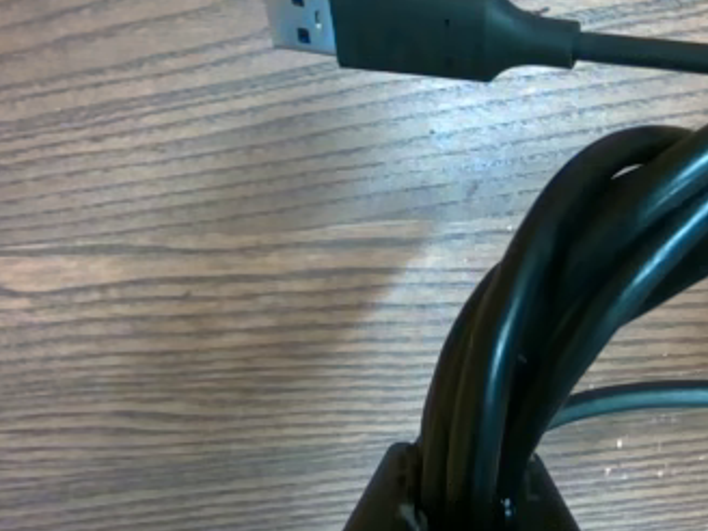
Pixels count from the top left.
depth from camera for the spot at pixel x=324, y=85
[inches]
It's roughly 9.5in from the lens.

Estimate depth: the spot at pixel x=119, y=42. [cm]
The spot at pixel x=119, y=42 sits about 24.0cm away.

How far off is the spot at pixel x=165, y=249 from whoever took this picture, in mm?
242mm from the camera.

